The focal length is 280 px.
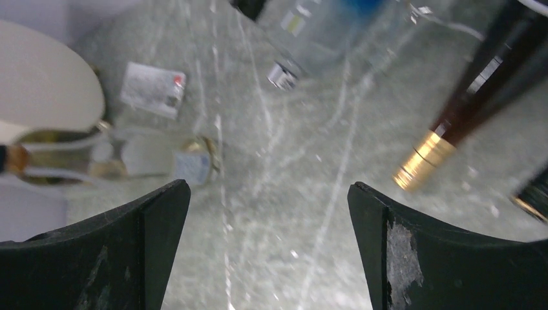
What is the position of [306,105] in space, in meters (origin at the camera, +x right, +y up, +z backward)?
(0.036, 0.063, -0.370)

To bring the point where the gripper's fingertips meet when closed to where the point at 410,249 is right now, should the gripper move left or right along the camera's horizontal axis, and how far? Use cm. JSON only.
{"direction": "right", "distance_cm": 4.4}

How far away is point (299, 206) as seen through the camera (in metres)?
0.368

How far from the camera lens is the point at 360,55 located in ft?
1.105

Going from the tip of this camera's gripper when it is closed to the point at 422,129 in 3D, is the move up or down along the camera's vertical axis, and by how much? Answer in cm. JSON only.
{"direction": "up", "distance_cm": 4.5}

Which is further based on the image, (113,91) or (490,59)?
(113,91)

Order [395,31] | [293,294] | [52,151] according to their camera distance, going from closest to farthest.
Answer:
1. [52,151]
2. [395,31]
3. [293,294]

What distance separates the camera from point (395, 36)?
31.8cm

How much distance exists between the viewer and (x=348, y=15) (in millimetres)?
315

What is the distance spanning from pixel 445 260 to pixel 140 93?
58.7 cm

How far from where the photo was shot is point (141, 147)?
380 mm

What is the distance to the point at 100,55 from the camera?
0.629m

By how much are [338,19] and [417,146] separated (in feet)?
0.538

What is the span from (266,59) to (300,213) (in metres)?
0.223

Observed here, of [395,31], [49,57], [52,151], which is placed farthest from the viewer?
[49,57]

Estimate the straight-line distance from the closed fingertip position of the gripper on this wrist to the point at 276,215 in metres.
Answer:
0.245

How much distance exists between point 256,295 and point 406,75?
1.139 ft

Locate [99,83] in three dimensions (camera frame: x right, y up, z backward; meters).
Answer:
(-0.388, 0.151, -0.599)

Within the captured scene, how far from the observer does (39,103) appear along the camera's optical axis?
47.6cm

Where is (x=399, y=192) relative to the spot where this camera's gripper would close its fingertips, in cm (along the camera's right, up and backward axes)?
(13.9, -2.4, -16.0)

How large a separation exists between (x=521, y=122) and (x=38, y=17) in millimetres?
886

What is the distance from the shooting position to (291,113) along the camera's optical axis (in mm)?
380

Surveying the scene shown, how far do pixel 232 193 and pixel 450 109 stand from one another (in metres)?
0.300

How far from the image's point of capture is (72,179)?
354mm

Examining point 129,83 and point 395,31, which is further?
point 129,83

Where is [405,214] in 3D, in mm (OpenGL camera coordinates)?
(43, -21, -96)

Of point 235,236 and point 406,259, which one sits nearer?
point 406,259
